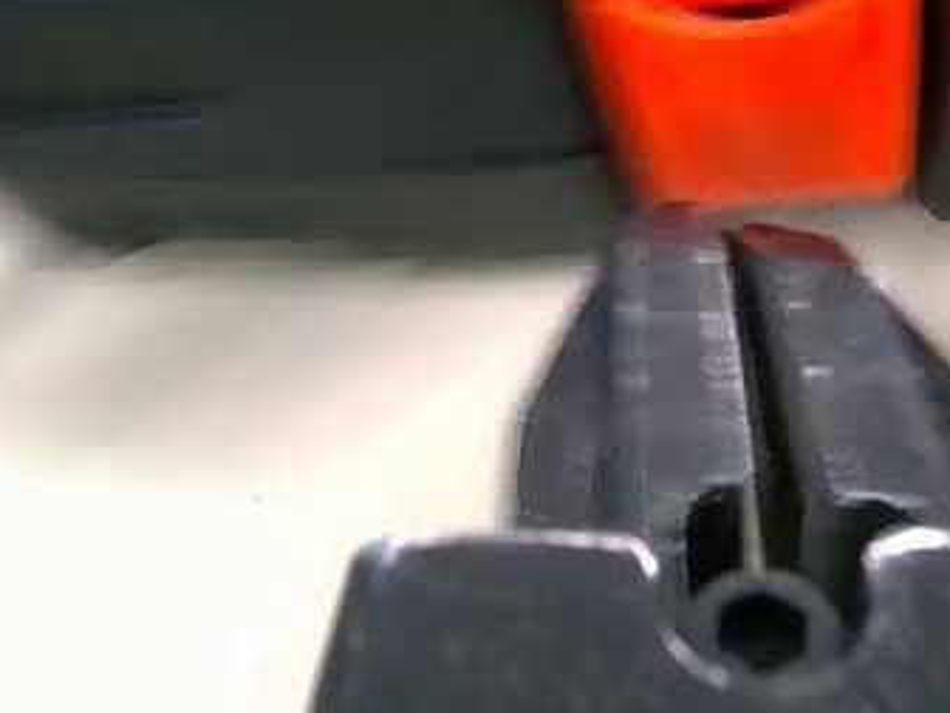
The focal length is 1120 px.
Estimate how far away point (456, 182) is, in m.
0.116
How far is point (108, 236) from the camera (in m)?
0.139
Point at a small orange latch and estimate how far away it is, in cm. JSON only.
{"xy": [756, 80], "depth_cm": 10.1}
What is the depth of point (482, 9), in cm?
10.1
